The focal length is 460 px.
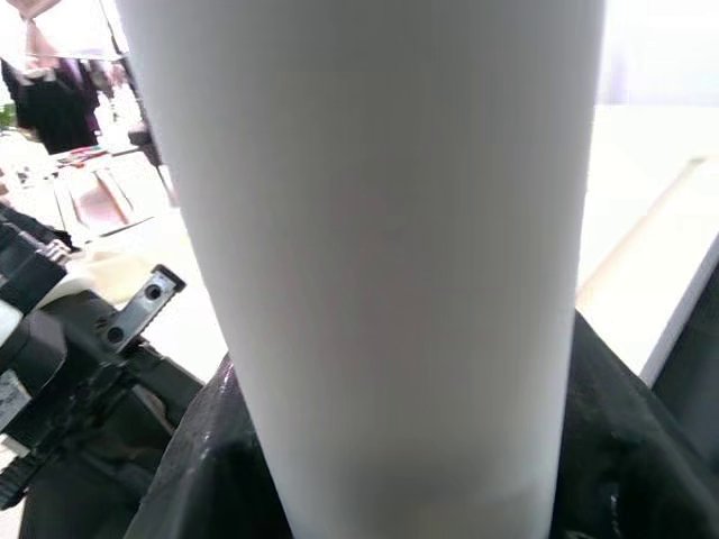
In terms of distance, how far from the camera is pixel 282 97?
41mm

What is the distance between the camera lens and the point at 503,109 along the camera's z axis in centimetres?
4.3

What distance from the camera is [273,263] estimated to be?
48 mm

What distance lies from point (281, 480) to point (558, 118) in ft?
0.177

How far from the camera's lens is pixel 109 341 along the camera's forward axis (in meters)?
0.166

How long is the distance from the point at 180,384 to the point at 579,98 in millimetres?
183

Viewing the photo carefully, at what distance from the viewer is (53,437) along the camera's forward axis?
0.155 meters

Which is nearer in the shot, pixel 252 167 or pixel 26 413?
pixel 252 167

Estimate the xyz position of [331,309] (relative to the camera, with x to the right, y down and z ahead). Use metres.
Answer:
(-0.003, 0.005, 0.049)

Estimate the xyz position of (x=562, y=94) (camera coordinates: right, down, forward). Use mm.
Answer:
(19, -16, 44)

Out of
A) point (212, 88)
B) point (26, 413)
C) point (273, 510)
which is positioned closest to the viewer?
point (212, 88)

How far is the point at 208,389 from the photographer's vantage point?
67 mm

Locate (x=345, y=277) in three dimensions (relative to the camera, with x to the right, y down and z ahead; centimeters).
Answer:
(-0.2, 0.2, 4.7)

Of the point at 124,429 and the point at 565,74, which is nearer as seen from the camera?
the point at 565,74

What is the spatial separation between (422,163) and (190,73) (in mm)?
23

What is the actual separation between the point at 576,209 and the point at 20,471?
0.207 m

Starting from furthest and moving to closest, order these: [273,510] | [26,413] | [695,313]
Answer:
1. [695,313]
2. [26,413]
3. [273,510]

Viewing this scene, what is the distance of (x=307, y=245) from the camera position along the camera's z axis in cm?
4.6

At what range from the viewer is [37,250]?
124 millimetres

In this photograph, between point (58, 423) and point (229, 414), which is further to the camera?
point (58, 423)

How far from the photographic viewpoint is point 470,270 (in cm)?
4.8

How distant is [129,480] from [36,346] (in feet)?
0.232
